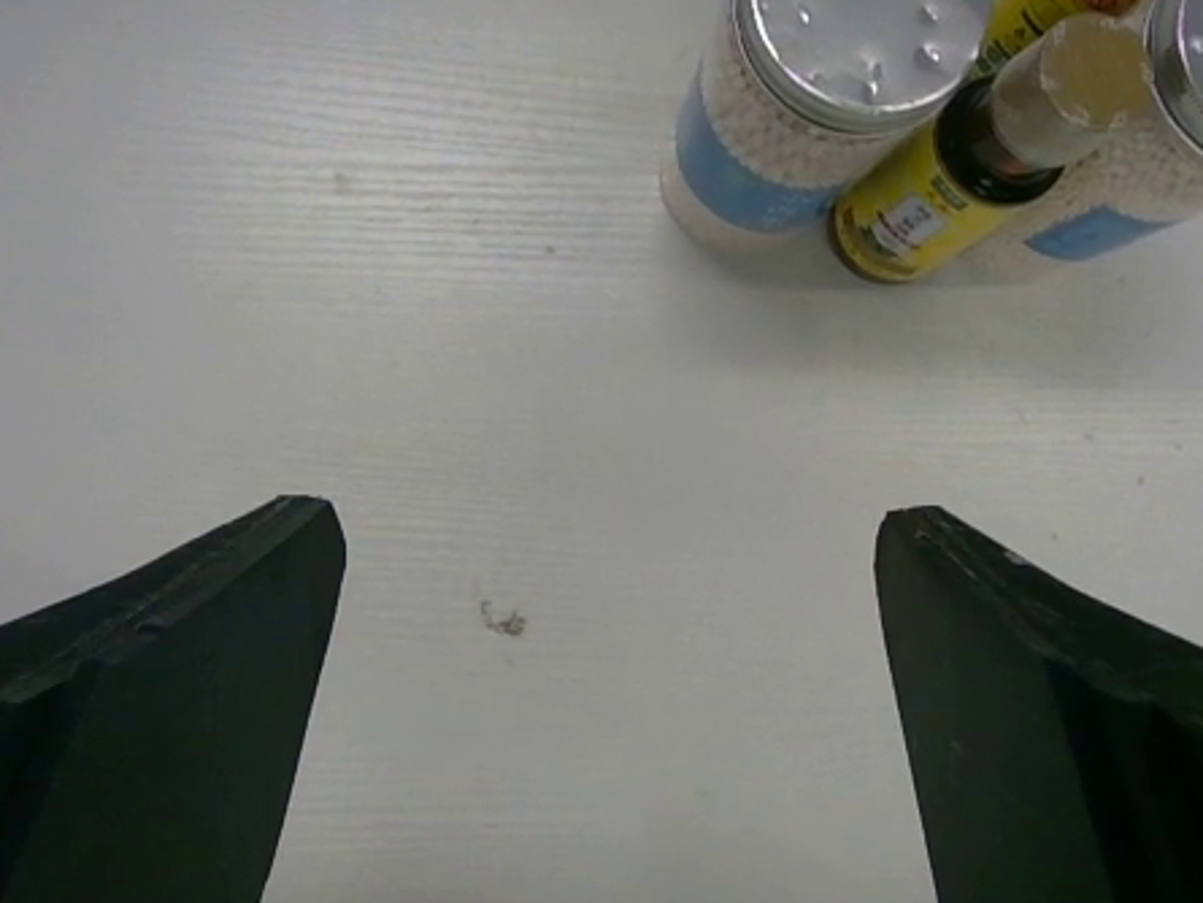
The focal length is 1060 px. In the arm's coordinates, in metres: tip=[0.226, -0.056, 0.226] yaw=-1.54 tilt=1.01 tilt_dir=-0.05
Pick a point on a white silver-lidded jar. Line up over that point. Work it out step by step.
White silver-lidded jar: at (850, 33)
Spot straight below the gripper: (548, 528)
Error right in the image: about 0.058 m
Error up in the image: about 0.105 m
Image right, in the arm's axes = (cos(yaw), sin(yaw)) = (cos(-1.54), sin(-1.54)) = (0.031, -1.000)
Image up, in the arm's axes = (-sin(yaw), cos(yaw)) = (1.000, 0.031)
Move = error right * image right + error up * image up = 0.058 * (0.031, -1.000) + 0.105 * (1.000, 0.031) = (0.107, -0.055) m
Target = tip + move = (0.226, -0.056) + (0.107, -0.055) = (0.333, -0.111) m
Length of the move = sqrt(0.107^2 + (-0.055)^2) = 0.120 m
Lined up to begin with (within 0.02 m)? 0.120 >= 0.02, so no
